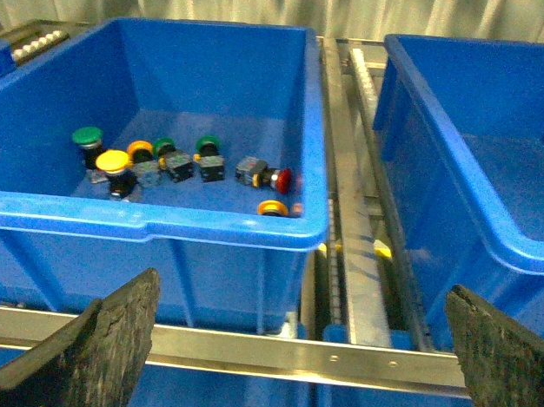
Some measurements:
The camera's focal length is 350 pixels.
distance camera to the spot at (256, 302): 31.5 cm.
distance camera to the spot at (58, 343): 6.7 cm.
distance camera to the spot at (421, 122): 40.9 cm.
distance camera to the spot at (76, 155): 49.3 cm.
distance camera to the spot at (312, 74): 47.3 cm.
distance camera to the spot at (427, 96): 39.4 cm.
